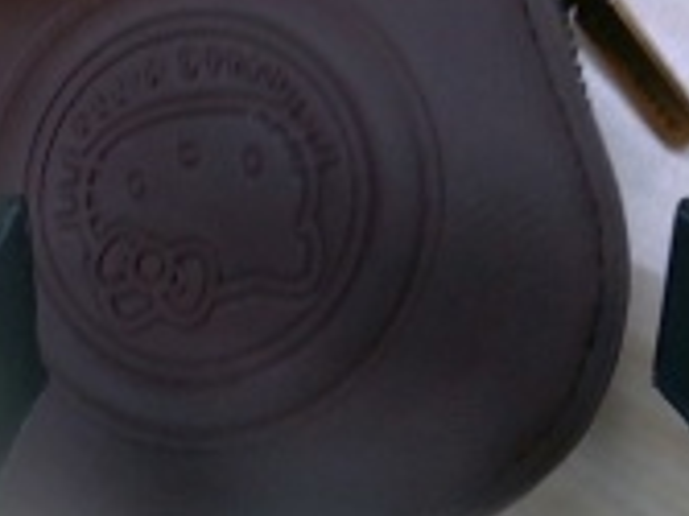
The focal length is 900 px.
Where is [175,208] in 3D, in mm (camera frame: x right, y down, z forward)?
(-23, -7, 118)

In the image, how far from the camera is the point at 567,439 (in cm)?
11.1

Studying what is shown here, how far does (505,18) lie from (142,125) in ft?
0.16

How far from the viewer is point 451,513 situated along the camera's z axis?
113 millimetres

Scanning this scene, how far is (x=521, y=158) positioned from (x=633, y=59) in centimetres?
3.0

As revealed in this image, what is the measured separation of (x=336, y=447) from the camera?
0.375 ft

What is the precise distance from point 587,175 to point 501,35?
0.067 feet

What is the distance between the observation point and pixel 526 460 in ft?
0.36

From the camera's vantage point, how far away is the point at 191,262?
0.387 ft

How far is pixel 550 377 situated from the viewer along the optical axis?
11.1 cm

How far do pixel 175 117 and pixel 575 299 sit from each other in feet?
0.18

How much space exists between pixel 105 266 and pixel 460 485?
0.05m

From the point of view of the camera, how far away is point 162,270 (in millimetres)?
118

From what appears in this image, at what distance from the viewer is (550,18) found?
0.368ft

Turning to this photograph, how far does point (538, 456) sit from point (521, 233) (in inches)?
1.05

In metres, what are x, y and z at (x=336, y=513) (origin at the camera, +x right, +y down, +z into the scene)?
(-0.001, 0.032, 0.114)

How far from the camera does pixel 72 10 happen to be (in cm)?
12.2

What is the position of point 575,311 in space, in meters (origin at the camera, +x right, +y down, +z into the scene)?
(0.027, 0.006, 0.110)
